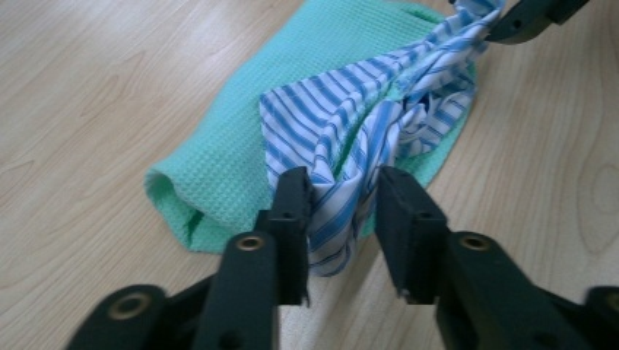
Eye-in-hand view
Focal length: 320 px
(1) Is the separation between pixel x=583, y=137 and the camera under 7cm? True or false?
Solution: false
(2) Which object lies further away from the lens, pixel x=135, y=19 or pixel x=148, y=257?
Solution: pixel x=135, y=19
(3) How far is pixel x=387, y=73 to the striped blue-and-white fabric at x=343, y=131? (Unit: cm) Leave out the unit.
Solution: 5.0
(4) Ranking the striped blue-and-white fabric at x=343, y=131 and pixel x=387, y=73 by distance from the camera, which comes out farther?
Solution: pixel x=387, y=73
(5) What's the distance to the green waffle cloth at x=234, y=159 from the camera position? (Unit: cm) Leave out the unit.
Solution: 14.2
(6) Pixel x=590, y=158 is how far from the camera? (Unit: cm) Leave out the unit.
Solution: 14.5
(7) I need the actual distance from pixel x=218, y=101 to the green waffle cloth at x=234, y=159, not the on-screen one. (Unit: cm) Leave out the unit.
Solution: 4.0
